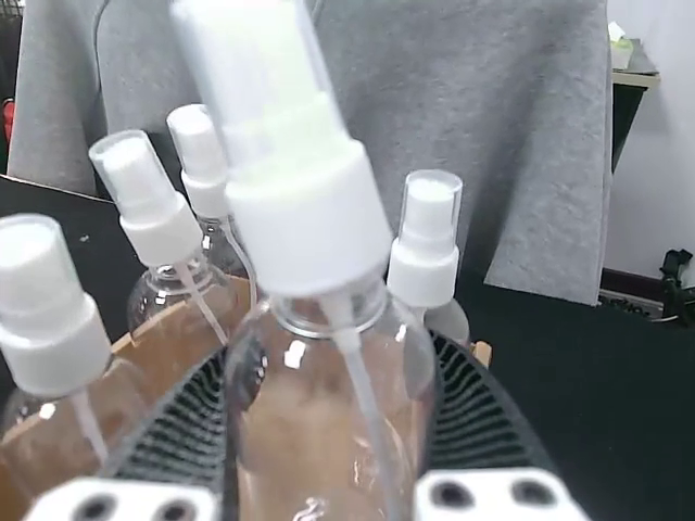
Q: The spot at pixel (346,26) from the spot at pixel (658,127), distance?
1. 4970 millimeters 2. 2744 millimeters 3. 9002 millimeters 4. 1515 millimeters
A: 4
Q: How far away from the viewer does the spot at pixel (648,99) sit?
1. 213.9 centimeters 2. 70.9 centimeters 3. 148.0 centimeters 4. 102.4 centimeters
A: 3
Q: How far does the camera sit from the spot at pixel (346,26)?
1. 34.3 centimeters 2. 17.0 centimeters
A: 1
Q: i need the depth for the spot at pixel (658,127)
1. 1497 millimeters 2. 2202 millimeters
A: 1
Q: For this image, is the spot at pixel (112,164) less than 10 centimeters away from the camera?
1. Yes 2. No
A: 2
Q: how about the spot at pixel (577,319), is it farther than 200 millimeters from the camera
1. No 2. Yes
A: 2
